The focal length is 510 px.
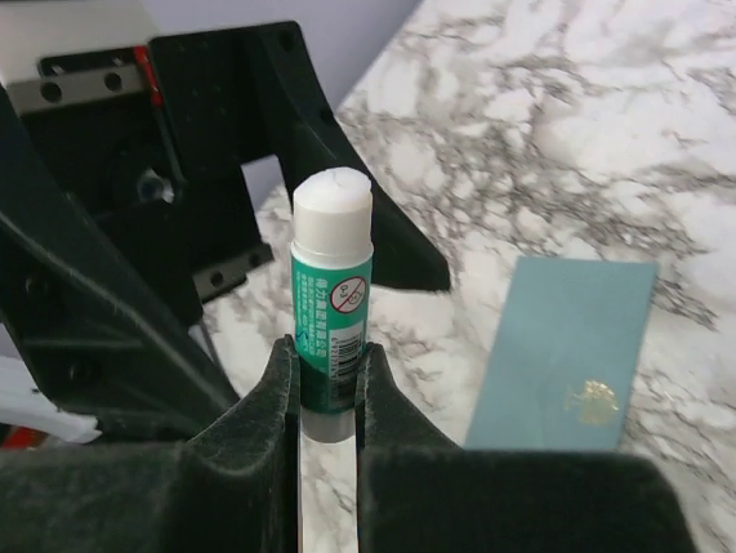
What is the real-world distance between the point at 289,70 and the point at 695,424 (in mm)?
317

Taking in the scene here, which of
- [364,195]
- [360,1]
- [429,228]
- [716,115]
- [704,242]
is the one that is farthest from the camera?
[360,1]

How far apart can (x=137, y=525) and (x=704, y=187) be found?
0.43 metres

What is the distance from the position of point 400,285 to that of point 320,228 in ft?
0.27

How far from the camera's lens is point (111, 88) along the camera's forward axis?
0.17 metres

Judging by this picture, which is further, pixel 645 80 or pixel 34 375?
pixel 645 80

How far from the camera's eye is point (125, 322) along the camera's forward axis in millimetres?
124

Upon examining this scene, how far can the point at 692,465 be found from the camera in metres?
0.31

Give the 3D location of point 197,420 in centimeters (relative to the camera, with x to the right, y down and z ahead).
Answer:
(-4.3, 3.6, 12.5)

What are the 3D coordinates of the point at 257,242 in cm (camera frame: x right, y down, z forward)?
(-4.9, -1.5, 22.2)

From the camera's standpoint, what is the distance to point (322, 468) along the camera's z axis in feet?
1.59

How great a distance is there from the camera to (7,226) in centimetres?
12.2

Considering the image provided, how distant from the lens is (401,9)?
2.422 feet

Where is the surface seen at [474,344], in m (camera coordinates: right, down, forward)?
(0.092, 0.059, 0.436)

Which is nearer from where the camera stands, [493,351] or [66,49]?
[66,49]

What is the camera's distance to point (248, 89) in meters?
0.19

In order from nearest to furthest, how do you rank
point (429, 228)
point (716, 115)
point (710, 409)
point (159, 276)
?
point (159, 276), point (710, 409), point (716, 115), point (429, 228)

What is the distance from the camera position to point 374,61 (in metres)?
0.76

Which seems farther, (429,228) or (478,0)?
(478,0)

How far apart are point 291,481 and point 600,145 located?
0.44m

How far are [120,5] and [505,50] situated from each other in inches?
18.82

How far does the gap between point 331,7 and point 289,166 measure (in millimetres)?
589

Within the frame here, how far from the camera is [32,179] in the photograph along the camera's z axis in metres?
0.13
